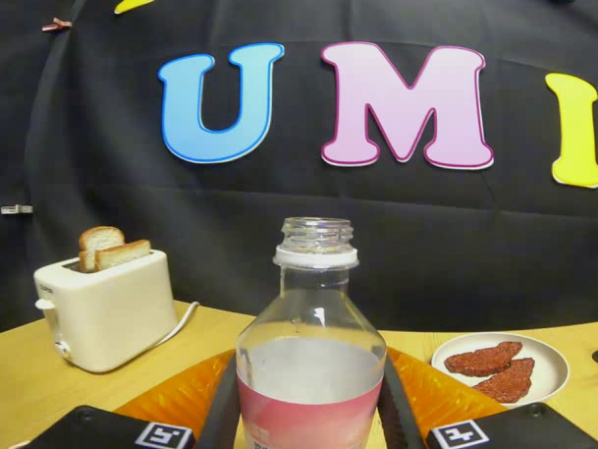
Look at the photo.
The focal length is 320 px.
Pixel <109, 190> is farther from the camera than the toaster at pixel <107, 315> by 39 centimetres.
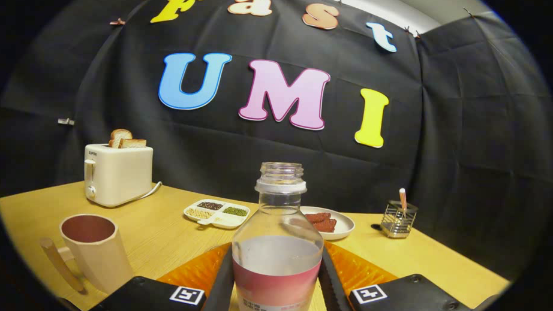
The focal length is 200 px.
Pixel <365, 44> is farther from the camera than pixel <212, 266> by 67 centimetres.
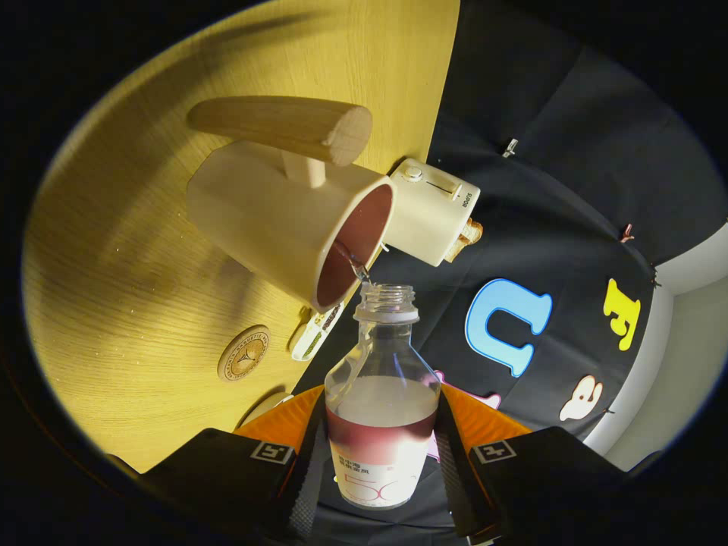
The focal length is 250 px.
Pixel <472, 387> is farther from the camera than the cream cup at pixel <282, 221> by 54 centimetres.
